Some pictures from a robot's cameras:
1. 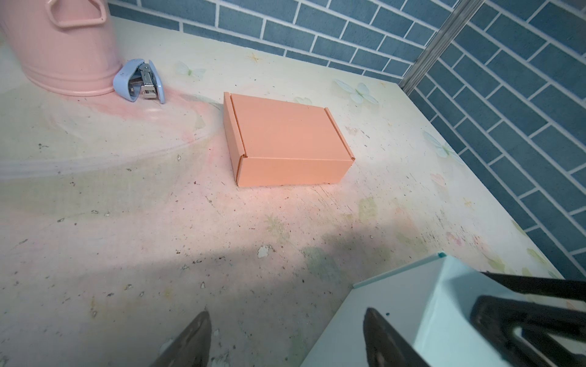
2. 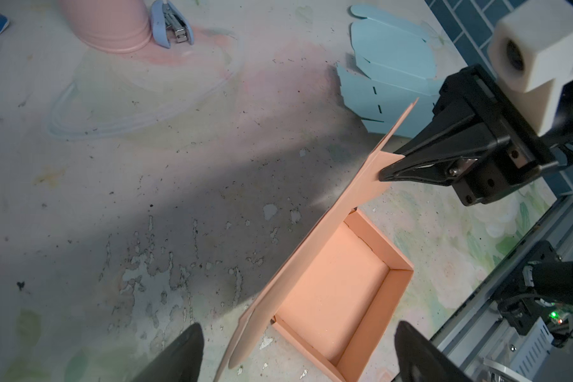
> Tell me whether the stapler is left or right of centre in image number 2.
left
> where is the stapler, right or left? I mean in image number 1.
left
